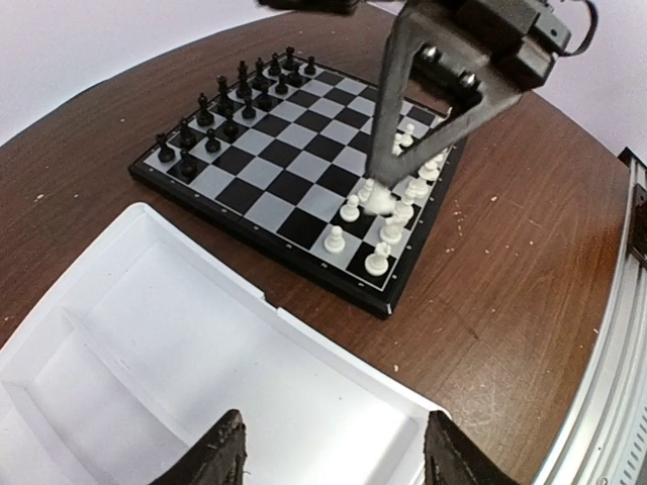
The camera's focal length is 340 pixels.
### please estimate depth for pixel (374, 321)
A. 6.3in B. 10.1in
B. 10.1in

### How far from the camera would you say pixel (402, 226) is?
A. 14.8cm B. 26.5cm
B. 26.5cm

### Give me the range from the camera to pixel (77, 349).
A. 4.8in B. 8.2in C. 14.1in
B. 8.2in

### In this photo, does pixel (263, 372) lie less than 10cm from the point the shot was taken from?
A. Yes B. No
B. No

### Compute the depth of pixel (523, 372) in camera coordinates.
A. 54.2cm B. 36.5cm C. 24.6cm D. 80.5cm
C. 24.6cm

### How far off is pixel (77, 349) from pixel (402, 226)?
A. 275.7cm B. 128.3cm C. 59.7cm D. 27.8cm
D. 27.8cm

